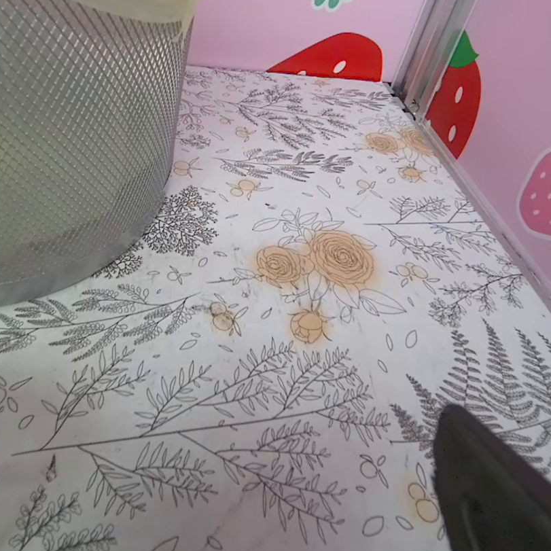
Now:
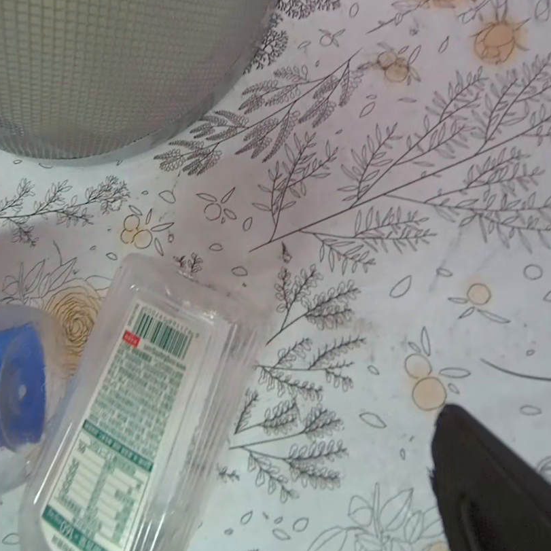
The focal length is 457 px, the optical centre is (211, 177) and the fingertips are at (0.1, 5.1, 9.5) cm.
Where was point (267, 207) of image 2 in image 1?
[55, 409]
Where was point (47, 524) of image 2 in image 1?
out of view
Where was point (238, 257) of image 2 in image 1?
out of view
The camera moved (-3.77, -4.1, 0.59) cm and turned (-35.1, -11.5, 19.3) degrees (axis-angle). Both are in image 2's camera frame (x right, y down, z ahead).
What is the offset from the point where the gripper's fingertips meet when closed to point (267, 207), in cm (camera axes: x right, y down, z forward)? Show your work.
In image 1: (55, 409)
Lens distortion: small, but non-square pixels can throw off triangulation
Estimated depth ≈ 21.6 cm
Right of the camera = (x - centre x) · depth / focal length = (267 - 211) · 21.6 / 457 = 2.6 cm
Down from the camera = (y - centre y) · depth / focal length = (207 - 177) · 21.6 / 457 = 1.4 cm
From the fingertips = (right, down, depth) - fingertips = (2.6, 1.4, 21.6) - (0.1, 5.1, 9.5) = (2.5, -3.7, 12.1) cm
Between the fingers? no
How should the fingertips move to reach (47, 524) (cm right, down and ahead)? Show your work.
In image 1: out of view, so can't triangulate
Estimated depth ≈ 18.6 cm
Right of the camera ≈ -6.7 cm
Down from the camera ≈ 13.2 cm
From the fingertips = (right, down, depth) - fingertips = (-6.7, 13.2, 18.6) - (0.1, 5.1, 9.5) = (-6.8, 8.1, 9.1) cm
Between the fingers? no
